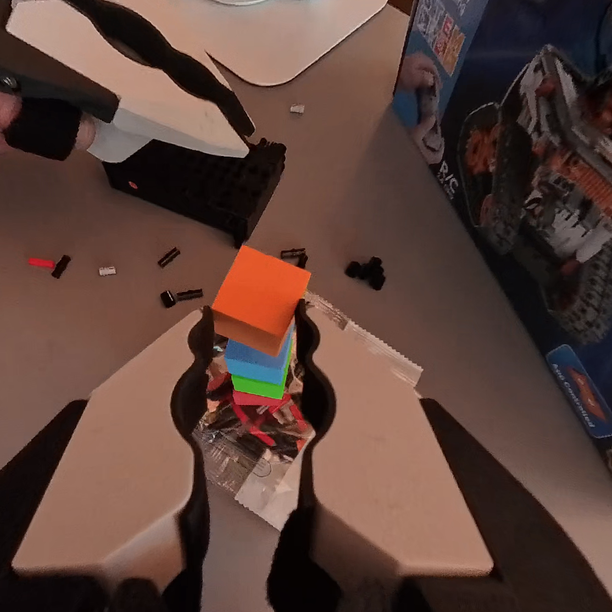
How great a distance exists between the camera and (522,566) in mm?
63

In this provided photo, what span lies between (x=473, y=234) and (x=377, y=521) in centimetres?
27.9

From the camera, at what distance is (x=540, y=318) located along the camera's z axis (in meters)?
0.28

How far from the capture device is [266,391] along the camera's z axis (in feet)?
0.68

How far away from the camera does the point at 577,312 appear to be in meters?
0.25

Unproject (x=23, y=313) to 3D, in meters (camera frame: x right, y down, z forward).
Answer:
(-0.178, 0.005, 0.260)

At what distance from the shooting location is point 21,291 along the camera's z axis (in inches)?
10.47

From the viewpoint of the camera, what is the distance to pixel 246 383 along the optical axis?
0.20m

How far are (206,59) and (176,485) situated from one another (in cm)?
19.1

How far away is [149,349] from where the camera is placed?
0.341 ft

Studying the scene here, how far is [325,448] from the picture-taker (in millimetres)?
81

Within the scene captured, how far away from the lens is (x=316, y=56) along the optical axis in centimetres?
38.2

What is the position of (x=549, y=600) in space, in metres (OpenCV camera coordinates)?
(0.032, 0.040, 0.059)

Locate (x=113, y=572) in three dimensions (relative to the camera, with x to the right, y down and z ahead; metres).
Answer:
(-0.027, 0.038, 0.056)

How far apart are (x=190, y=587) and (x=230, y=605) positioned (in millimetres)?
22
